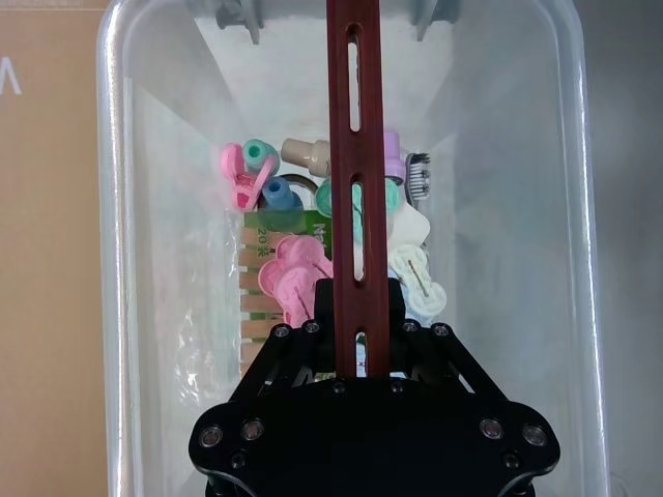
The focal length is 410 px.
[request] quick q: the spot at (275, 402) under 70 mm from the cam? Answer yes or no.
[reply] no
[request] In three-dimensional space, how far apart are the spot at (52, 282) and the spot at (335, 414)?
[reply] about 436 mm
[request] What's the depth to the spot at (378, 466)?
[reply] about 99 mm
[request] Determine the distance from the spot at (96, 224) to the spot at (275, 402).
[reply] about 394 mm
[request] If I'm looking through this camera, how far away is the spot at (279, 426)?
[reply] about 110 mm
